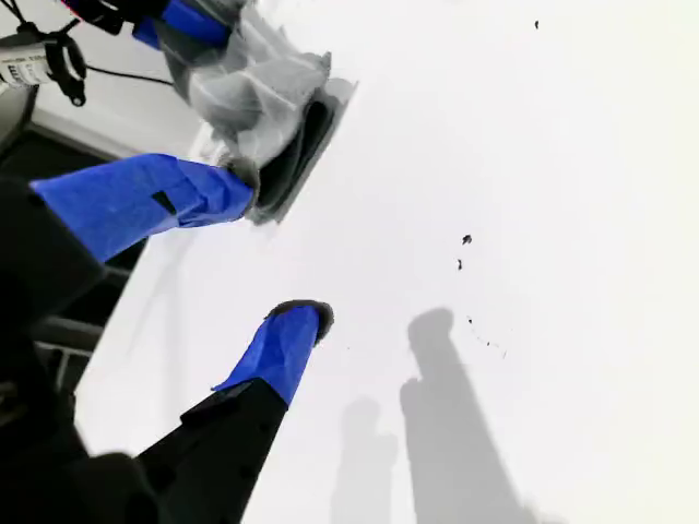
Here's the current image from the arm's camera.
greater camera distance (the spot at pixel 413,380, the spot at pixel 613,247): The spot at pixel 413,380
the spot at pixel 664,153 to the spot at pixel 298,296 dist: 155 millimetres
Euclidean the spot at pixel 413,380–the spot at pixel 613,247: 68 millimetres
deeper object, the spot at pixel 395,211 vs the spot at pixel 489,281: The spot at pixel 395,211
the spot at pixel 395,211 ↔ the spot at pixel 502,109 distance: 52 millimetres
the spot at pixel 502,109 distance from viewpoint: 154 millimetres
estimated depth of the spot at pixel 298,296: 226 millimetres
